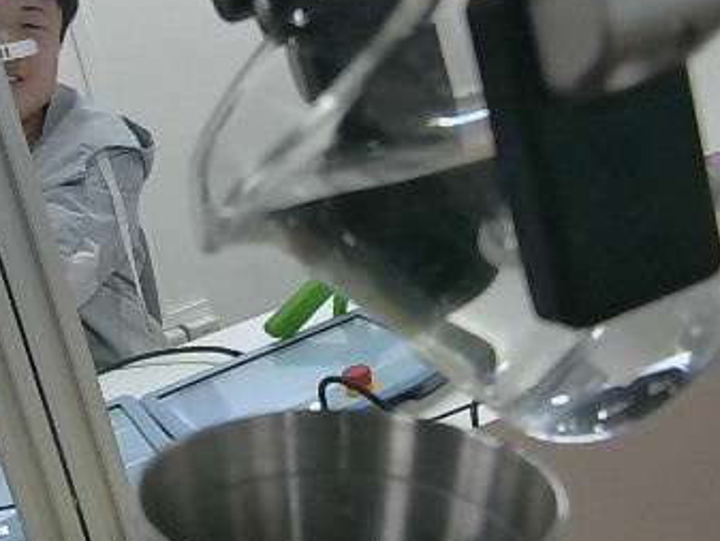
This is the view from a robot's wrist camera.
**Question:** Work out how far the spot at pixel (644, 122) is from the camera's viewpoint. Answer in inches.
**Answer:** It's roughly 4 in from the lens.

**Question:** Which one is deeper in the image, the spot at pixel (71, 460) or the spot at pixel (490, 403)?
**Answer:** The spot at pixel (71, 460) is more distant.

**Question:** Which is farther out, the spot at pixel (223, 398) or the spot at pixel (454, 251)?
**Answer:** It's the spot at pixel (223, 398).

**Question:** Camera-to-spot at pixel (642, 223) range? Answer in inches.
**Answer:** Close to 4 in.

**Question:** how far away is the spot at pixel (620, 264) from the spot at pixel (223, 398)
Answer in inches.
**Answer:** About 38 in, straight-line.

